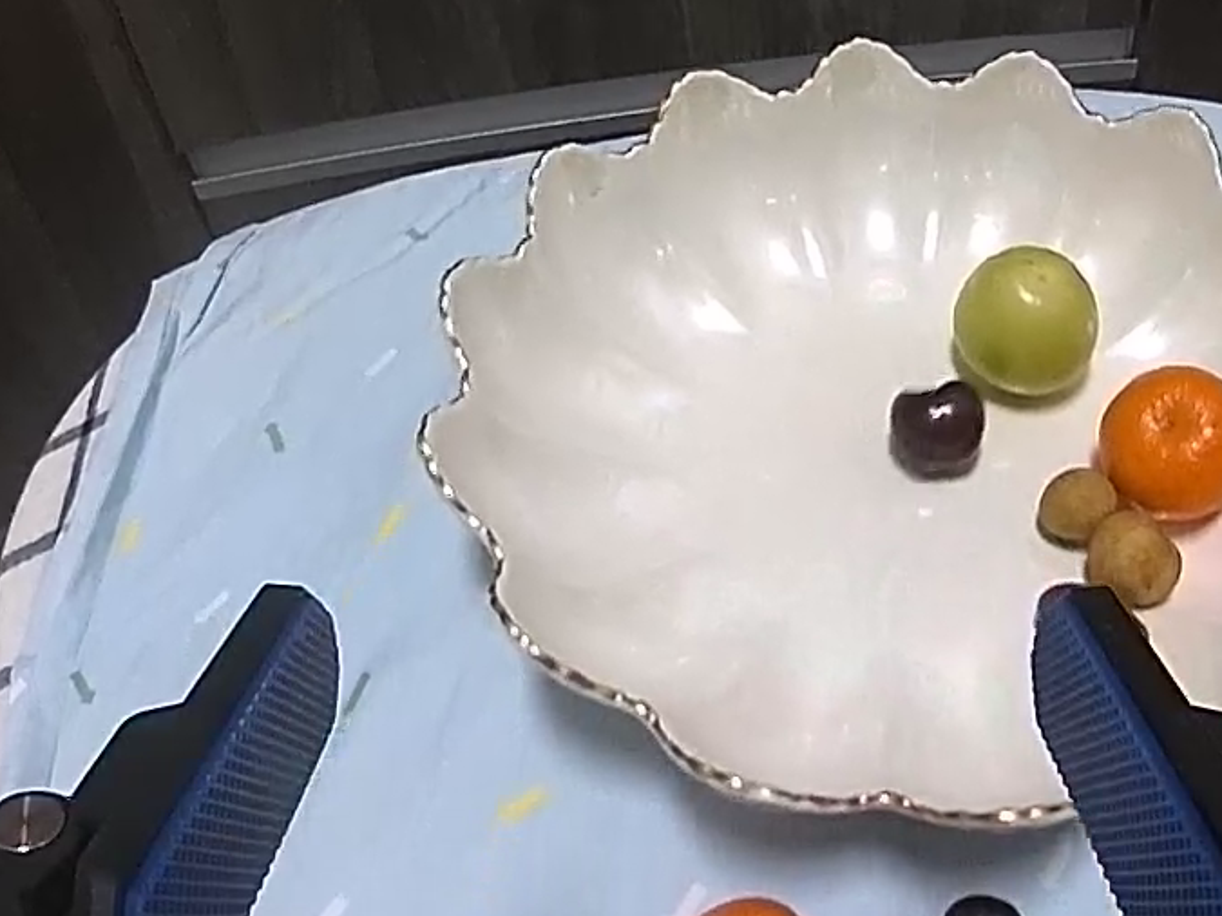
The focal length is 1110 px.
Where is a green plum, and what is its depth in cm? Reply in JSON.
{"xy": [1023, 332], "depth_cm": 33.9}
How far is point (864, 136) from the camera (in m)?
0.405
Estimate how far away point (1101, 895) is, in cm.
24.5
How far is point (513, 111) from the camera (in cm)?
62.2
